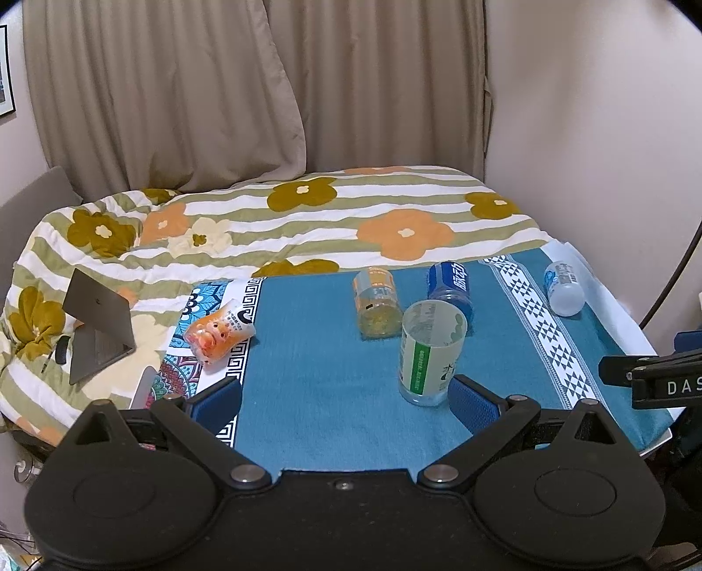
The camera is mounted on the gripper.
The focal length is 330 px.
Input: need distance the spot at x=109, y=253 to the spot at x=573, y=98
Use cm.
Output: 172.9
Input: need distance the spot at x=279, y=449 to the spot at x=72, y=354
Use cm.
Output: 75.5
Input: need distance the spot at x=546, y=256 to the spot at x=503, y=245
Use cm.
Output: 32.0
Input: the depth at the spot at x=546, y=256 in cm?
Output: 54.3
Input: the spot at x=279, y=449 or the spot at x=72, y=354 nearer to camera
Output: spot at x=279, y=449
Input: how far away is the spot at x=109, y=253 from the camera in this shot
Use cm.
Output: 97.7
